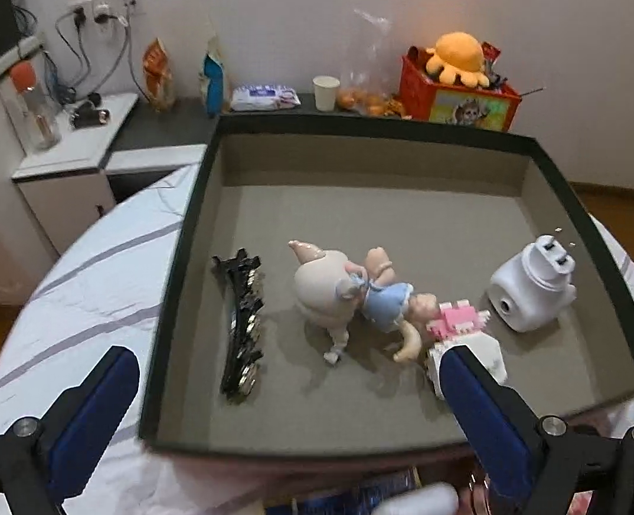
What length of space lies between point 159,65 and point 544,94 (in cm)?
136.1

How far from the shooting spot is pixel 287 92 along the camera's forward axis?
101.5cm

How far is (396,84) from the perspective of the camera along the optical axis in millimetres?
1062

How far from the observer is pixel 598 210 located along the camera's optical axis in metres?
1.48

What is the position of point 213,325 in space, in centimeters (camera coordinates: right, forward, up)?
(-6.2, 20.9, -4.1)

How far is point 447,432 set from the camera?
7.01 inches

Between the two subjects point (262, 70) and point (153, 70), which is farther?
point (262, 70)

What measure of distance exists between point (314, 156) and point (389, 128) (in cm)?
6.5

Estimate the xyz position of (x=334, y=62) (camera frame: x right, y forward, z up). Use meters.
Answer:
(0.063, 1.000, 0.593)

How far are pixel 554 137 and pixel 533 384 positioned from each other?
59.56 inches

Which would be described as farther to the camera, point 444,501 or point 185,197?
point 185,197

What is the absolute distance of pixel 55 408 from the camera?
0.07 m

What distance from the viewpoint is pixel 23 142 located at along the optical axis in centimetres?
74.8

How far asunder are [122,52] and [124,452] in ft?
3.69

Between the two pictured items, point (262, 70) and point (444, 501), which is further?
point (262, 70)

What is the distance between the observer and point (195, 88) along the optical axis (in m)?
1.01

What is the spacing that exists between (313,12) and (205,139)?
0.49m

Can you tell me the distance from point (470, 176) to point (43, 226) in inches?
44.34

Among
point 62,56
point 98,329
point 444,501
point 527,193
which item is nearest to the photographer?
point 444,501

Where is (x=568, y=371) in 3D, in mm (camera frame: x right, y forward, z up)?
(177, 200, -80)

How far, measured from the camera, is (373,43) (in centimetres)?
85.6

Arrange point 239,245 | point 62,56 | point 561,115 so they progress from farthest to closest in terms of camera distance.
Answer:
point 561,115 → point 62,56 → point 239,245

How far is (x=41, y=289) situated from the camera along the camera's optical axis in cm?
21.8
